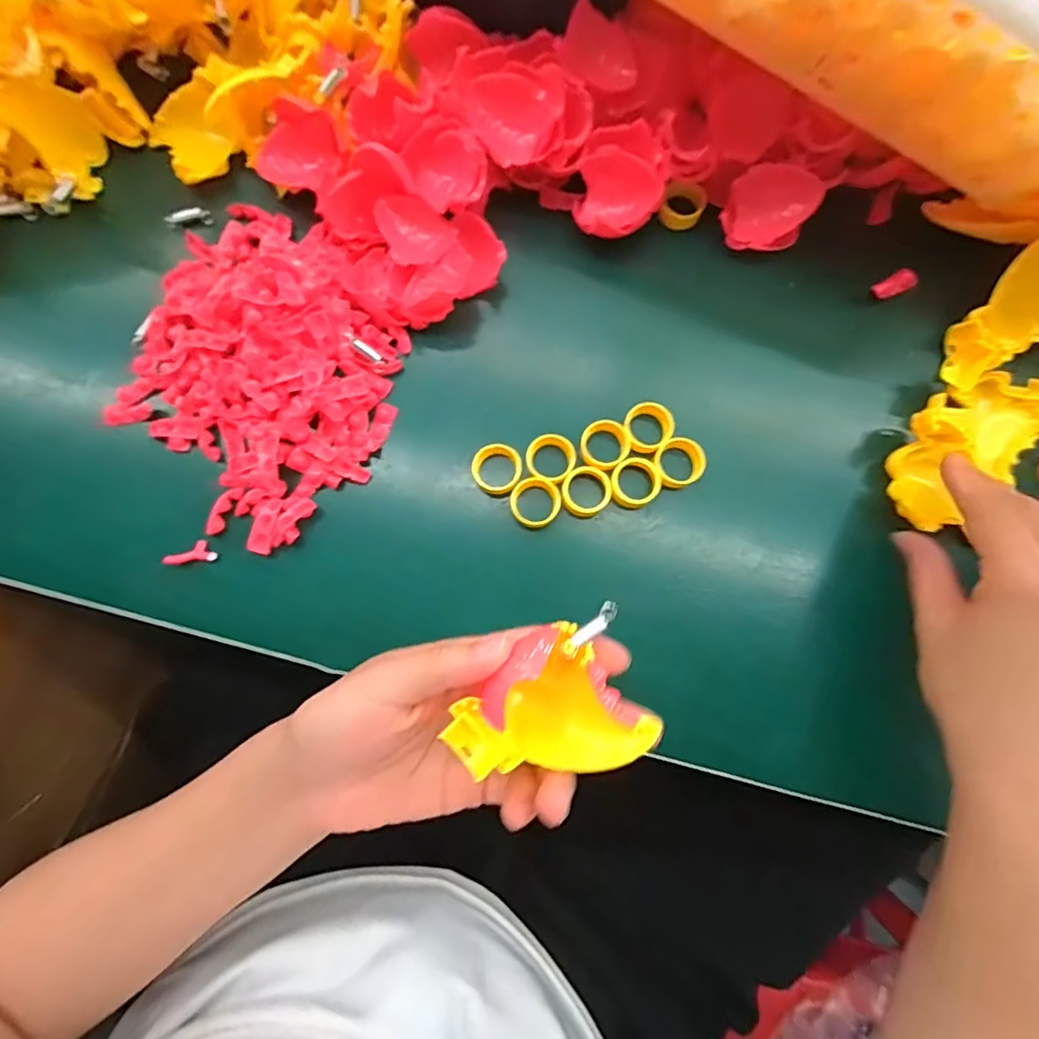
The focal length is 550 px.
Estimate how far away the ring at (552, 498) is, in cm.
29.7
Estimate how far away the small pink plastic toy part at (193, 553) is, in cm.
29.3
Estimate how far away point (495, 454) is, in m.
0.292
